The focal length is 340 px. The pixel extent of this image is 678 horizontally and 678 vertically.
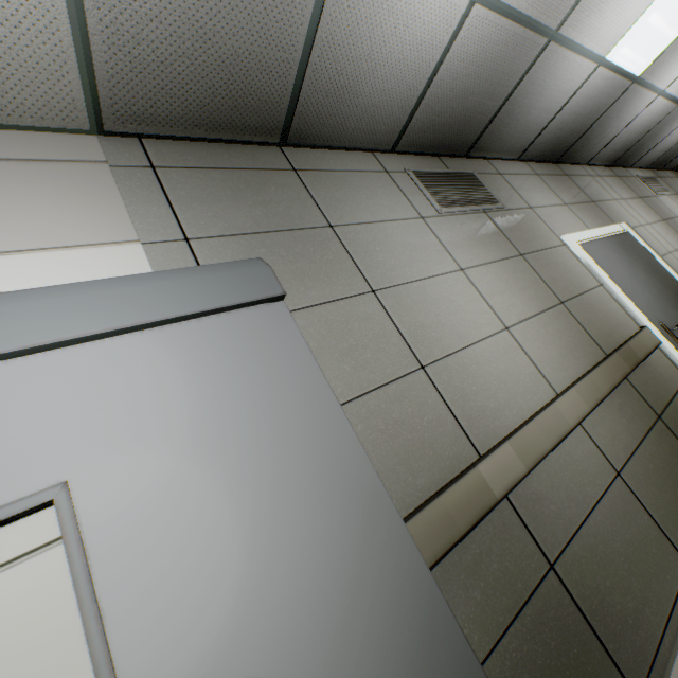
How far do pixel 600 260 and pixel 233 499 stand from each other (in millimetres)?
3872

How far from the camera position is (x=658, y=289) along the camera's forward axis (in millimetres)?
3508

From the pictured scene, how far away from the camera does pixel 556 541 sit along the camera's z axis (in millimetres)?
1484

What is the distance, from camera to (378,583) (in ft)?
3.45

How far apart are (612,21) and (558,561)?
154 inches

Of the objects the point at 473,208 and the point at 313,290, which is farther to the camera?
the point at 473,208

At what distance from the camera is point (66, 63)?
4.50ft

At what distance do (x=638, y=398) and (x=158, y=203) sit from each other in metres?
3.17

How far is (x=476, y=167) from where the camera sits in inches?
131

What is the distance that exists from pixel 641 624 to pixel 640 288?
3.05 metres

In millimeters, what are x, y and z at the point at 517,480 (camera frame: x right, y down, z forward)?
(793, 629, 1507)

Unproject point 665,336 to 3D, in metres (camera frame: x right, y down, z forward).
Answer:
(2.88, -0.02, 2.99)

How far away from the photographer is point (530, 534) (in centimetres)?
145

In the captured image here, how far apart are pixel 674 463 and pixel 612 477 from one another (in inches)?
26.3

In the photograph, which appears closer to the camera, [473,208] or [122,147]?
[122,147]

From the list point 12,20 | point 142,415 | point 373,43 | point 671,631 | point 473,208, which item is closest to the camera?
point 142,415

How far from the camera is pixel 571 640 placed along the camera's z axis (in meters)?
1.29

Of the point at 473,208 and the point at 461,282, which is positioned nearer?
the point at 461,282

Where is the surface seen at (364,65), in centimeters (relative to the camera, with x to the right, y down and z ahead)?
(15, -162, 200)

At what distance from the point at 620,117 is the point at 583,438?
14.9 feet

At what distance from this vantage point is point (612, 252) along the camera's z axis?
3545 millimetres

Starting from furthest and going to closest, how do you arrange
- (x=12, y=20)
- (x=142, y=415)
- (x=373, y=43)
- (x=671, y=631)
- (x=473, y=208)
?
1. (x=473, y=208)
2. (x=373, y=43)
3. (x=671, y=631)
4. (x=12, y=20)
5. (x=142, y=415)

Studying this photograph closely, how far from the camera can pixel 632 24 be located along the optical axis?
2881mm
